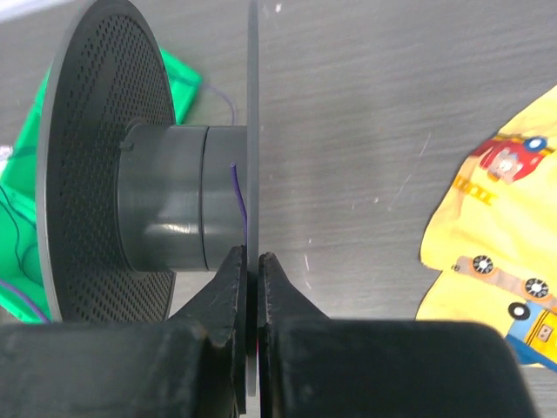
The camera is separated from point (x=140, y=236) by 16.1 cm.
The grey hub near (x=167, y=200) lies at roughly 16.0 cm from the camera.
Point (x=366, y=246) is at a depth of 42.2 cm.
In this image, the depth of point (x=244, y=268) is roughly 12.1 cm.
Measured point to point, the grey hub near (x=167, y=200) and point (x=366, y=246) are 30.3 cm apart.
